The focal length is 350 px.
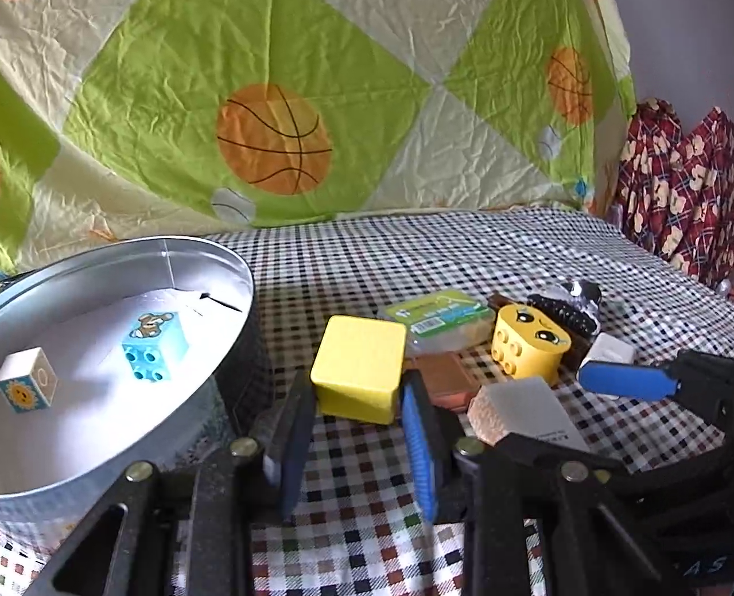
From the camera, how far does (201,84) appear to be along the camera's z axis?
0.345m

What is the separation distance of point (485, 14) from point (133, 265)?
1.978ft

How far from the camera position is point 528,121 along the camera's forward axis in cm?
51.3

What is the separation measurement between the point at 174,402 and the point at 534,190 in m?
0.638

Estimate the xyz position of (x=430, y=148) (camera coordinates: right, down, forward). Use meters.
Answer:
(0.097, -0.225, 0.492)

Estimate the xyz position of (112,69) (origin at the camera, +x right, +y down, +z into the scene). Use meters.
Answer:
(-0.322, -0.291, 0.286)

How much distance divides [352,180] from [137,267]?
12.50 inches

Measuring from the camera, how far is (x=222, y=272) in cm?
26.0

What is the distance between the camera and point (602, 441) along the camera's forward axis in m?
0.164

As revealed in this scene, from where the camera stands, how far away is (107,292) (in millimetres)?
271

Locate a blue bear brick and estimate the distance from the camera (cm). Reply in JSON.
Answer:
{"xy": [155, 345], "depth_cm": 18.6}

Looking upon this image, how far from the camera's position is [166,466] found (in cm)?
10.2

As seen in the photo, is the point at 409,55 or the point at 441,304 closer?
the point at 441,304

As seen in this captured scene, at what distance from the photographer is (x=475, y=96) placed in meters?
0.468

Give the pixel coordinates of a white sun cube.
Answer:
[26, 386]

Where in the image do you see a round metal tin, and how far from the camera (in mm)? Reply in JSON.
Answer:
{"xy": [81, 451], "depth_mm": 138}

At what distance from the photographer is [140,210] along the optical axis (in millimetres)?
414

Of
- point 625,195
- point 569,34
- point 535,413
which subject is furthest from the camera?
point 625,195

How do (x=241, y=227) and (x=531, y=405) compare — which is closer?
(x=531, y=405)

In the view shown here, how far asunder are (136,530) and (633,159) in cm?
95.7

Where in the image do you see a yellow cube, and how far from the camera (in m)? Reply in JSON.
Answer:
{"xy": [359, 376], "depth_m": 0.111}
